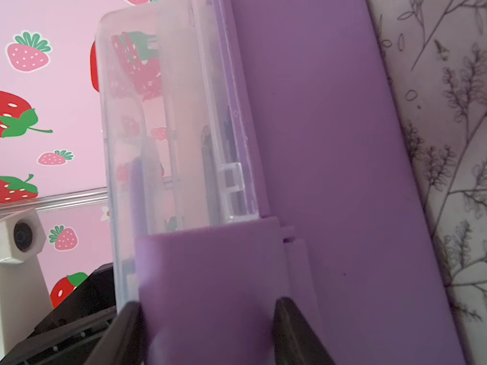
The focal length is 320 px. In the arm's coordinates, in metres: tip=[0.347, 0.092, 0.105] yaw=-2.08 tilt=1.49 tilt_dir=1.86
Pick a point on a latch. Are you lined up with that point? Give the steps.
Latch: at (203, 262)
Going straight down, the gripper lands at: (253, 312)
Gap right in the picture ≈ -0.015 m
Gap up in the picture ≈ 0.008 m
Picture right, in the arm's axes = (cos(yaw), sin(yaw)) = (cos(-2.08), sin(-2.08)) = (-0.487, -0.873)
Picture up, in the arm's axes = (-sin(yaw), cos(yaw)) = (0.873, -0.487)
Move = gap right · picture right + gap up · picture up = -0.015 · (-0.487, -0.873) + 0.008 · (0.873, -0.487) = (0.014, 0.009) m
New position = tip + move = (0.347, 0.092) + (0.014, 0.009) = (0.361, 0.101) m
Length of the move = √(0.014² + 0.009²) = 0.017 m
Lined up (within 0.02 m)? 0.017 < 0.02, so yes
